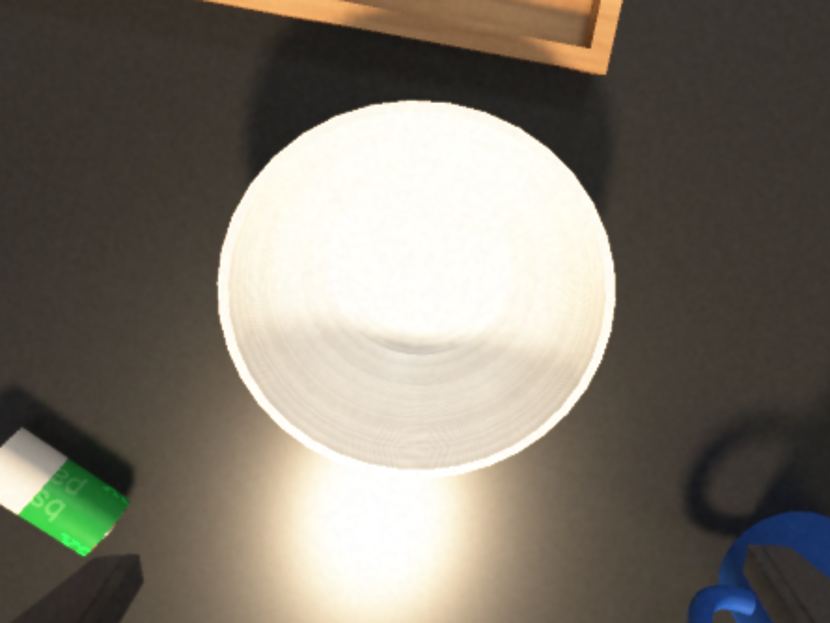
Straight-line distance, gripper fingertips to the battery? Tell me briefly.
About 9.1 in straight-line.
The bowl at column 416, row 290 sits on which side of the fingers, left or right? Answer in a sentence.
I'd say left.
How far left or right, up or down, and forward or back must the fingertips move to reach pixel column 96, row 43? Answer in a sentence.
Shift 4.6 in to the left, 2.9 in up and 6.9 in forward.
How far is pixel column 304, row 562 from the fingertips, broken down into sideways, up-down and forward-back? Reply in plain English.
Should be 2.6 in to the left, 5.5 in down and 7.0 in forward.
